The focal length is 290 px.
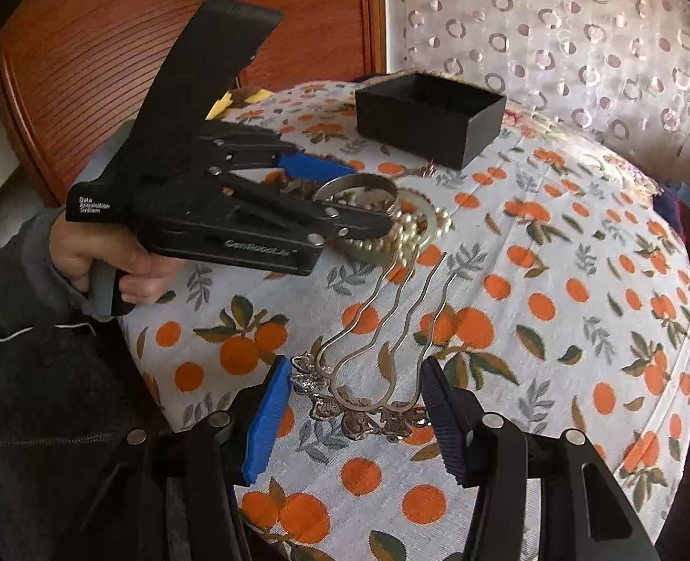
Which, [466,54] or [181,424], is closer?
[181,424]

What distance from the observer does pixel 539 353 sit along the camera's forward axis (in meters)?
0.143

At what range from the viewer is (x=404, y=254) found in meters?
0.183

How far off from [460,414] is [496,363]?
0.277ft

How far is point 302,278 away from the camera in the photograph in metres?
0.191

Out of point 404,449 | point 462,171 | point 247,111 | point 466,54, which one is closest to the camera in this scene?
point 404,449

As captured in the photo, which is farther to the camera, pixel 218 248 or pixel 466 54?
pixel 466 54

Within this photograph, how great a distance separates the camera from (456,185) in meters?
0.237

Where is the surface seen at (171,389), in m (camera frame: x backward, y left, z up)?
(-0.149, 0.108, -0.066)

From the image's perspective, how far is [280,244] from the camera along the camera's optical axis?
11.8 centimetres

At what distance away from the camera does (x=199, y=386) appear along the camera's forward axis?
0.150m

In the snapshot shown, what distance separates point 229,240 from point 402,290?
109 millimetres

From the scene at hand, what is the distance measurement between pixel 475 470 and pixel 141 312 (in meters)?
0.229

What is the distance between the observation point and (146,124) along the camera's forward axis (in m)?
0.078

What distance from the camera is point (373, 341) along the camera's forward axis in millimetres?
160

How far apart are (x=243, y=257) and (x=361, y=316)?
81 millimetres

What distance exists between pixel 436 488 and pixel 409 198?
186 mm

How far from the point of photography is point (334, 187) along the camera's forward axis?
0.698 feet

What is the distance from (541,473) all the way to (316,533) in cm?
10.6

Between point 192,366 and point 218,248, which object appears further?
point 192,366

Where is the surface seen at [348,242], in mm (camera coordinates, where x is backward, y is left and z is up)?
(-191, -2, 25)

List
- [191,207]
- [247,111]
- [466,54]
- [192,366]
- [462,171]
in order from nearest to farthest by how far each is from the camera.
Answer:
[191,207] < [192,366] < [462,171] < [247,111] < [466,54]

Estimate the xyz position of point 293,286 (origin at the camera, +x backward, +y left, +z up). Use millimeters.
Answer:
(-188, 33, -4)
